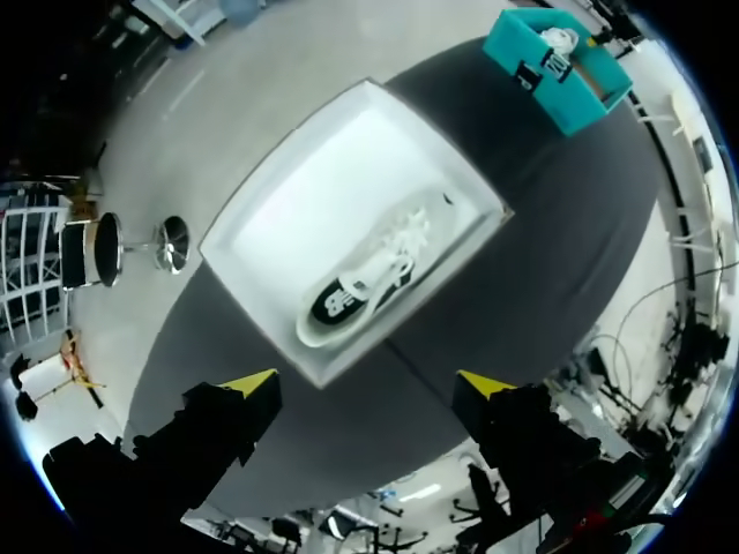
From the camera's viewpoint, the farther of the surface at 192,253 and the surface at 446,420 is the surface at 192,253.
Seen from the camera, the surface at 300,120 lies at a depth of 103.6 centimeters.
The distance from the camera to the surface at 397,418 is 44.8 centimeters.
